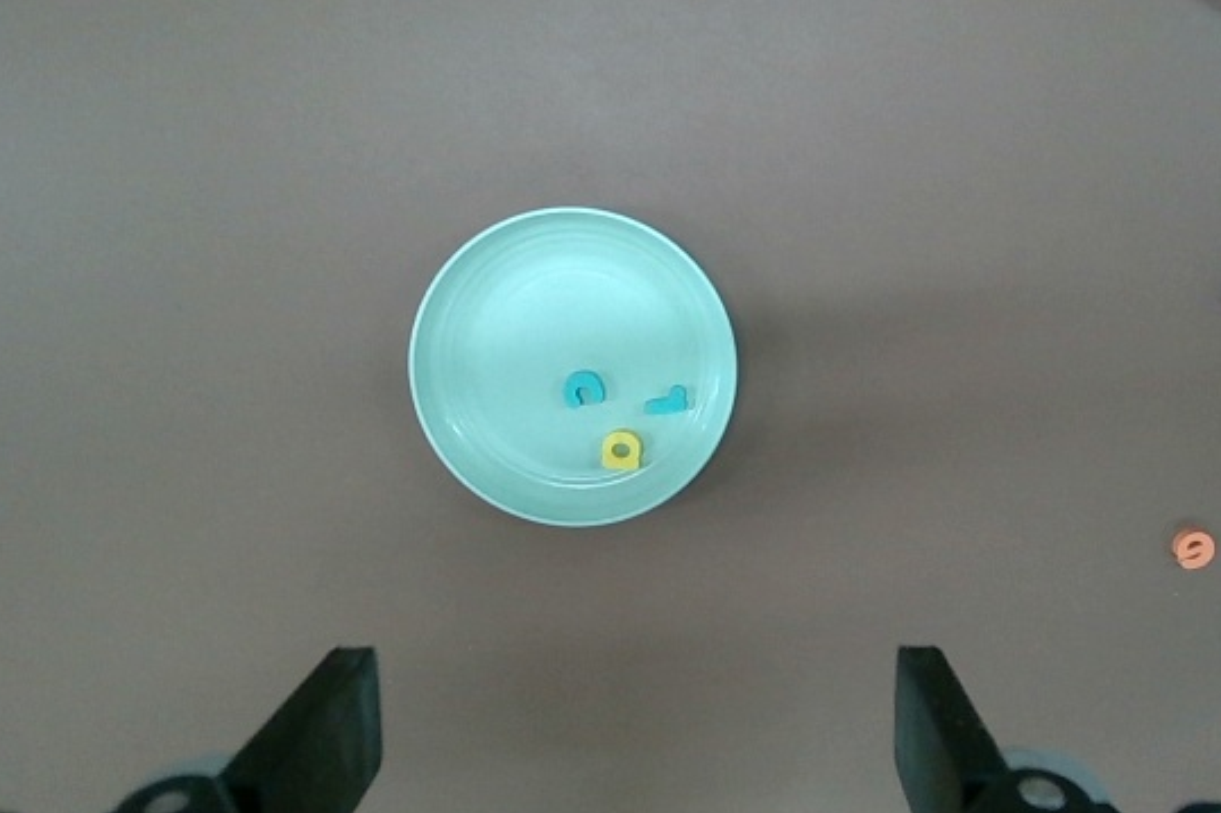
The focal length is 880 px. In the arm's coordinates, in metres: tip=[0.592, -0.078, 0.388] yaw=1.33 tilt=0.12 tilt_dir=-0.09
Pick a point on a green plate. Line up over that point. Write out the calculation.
Green plate: at (560, 291)
Where the gripper would land: (667, 305)
Gap right in the image ≈ -0.065 m
Gap up in the image ≈ 0.010 m
Image right, in the arm's axes = (cos(yaw), sin(yaw)) = (cos(1.33), sin(1.33)) = (0.238, 0.971)
Image up, in the arm's axes = (-sin(yaw), cos(yaw)) = (-0.971, 0.238)
Move = gap right * image right + gap up * image up = -0.065 * (0.238, 0.971) + 0.010 * (-0.971, 0.238) = (-0.025, -0.061) m
New position = tip + move = (0.592, -0.078) + (-0.025, -0.061) = (0.567, -0.139) m
Distance to move = sqrt((-0.025)^2 + (-0.061)^2) = 0.066 m
Lined up already (within 0.02 m)? 0.066 >= 0.02, so no
